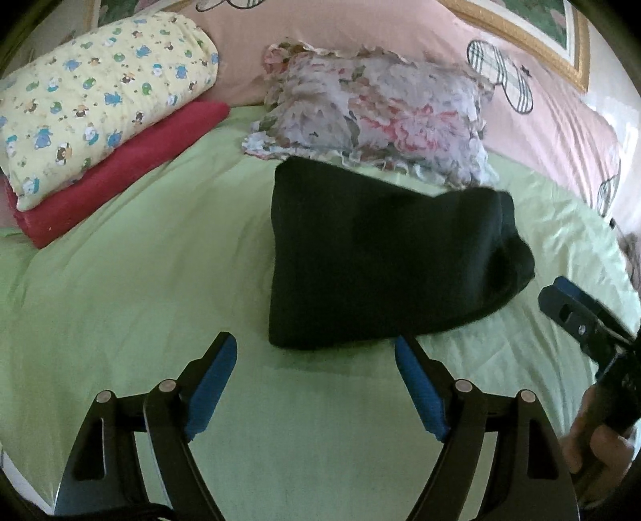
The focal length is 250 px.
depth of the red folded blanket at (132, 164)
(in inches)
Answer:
11
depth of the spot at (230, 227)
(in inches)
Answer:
9
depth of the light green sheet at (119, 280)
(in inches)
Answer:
7
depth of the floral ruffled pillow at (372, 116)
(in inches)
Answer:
13
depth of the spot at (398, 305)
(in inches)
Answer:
6
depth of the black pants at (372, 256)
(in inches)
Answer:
6
